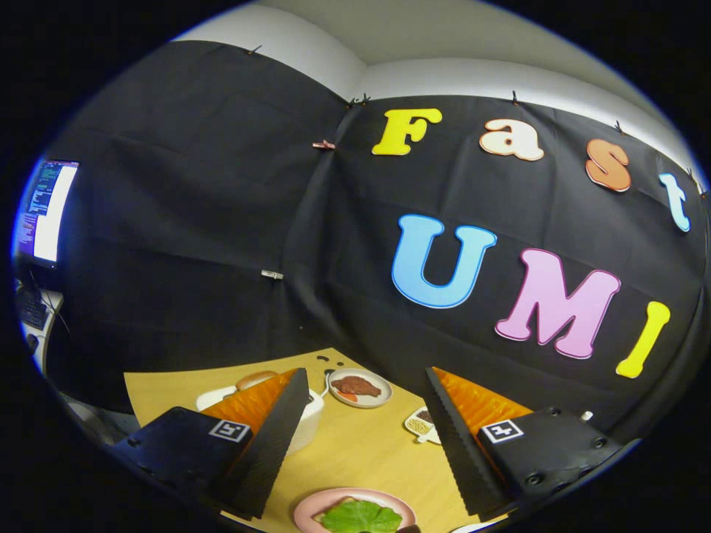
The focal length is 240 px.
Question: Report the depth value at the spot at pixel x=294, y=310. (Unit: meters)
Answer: It's 1.014m away.

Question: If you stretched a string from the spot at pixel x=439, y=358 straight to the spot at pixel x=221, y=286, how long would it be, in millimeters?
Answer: The distance is about 826mm.

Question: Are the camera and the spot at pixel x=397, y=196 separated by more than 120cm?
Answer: no

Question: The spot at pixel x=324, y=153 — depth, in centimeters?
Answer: The spot at pixel x=324, y=153 sits about 105.2cm away.

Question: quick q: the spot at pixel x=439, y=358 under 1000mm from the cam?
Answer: yes

